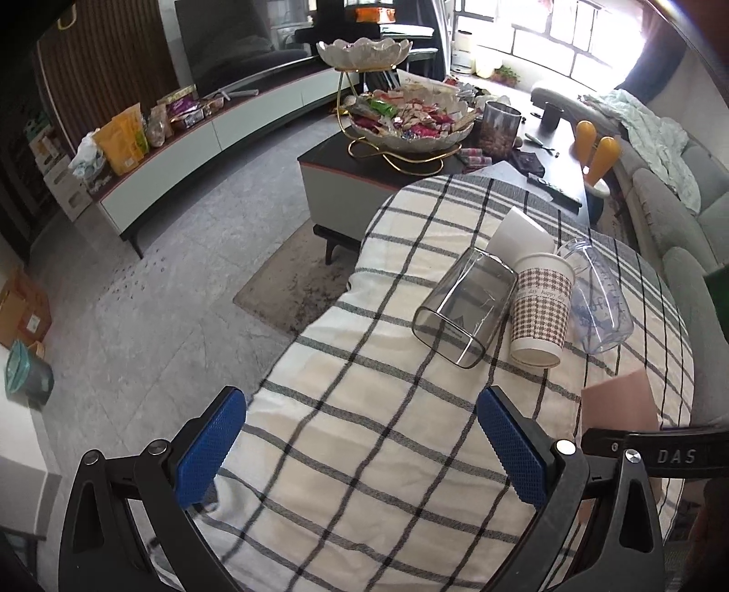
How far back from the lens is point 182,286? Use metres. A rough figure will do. ~0.93 metres
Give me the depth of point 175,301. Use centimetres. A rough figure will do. ~89 centimetres
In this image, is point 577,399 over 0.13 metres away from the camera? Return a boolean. true
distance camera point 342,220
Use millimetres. ~696 millimetres
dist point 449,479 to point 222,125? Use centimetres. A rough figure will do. ~154 centimetres
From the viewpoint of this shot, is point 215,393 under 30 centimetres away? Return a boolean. false
